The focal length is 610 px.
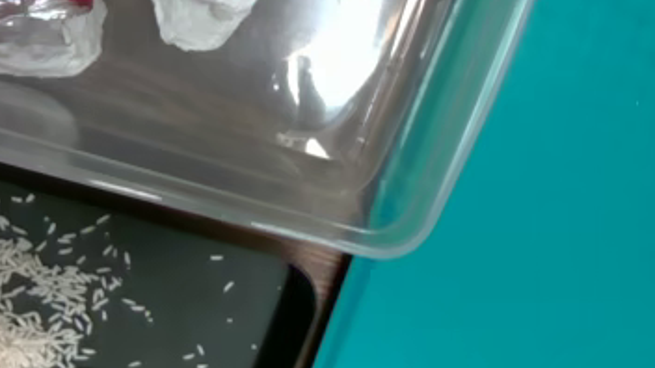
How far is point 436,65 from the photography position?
299mm

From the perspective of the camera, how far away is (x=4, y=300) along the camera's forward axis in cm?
30.6

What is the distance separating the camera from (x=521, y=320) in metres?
0.350

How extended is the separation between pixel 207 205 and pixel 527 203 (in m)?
0.181

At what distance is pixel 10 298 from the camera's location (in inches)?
12.06

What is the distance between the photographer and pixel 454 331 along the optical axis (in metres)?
0.346

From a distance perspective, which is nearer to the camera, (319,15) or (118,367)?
(319,15)

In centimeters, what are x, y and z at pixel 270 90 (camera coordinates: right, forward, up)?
(-2.6, 29.7, 4.5)

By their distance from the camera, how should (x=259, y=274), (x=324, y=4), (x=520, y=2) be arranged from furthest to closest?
1. (x=259, y=274)
2. (x=324, y=4)
3. (x=520, y=2)

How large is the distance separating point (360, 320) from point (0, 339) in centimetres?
17.6

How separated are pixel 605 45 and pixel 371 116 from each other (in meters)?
0.137

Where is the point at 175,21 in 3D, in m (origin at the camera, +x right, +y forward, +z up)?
(-0.065, 0.275, 0.071)

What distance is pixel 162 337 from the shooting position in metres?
0.323

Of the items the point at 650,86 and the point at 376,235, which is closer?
the point at 376,235

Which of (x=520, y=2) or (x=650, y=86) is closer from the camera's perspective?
(x=520, y=2)

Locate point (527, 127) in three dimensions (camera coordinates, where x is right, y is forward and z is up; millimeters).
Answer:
(110, 322, 31)

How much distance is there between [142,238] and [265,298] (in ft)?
0.225

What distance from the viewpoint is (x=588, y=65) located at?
31.7 cm

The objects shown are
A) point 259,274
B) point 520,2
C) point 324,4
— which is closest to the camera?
point 520,2

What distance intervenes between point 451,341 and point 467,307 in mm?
23

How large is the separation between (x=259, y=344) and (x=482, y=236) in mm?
136

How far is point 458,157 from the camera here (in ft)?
0.693

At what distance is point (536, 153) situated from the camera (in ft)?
1.069
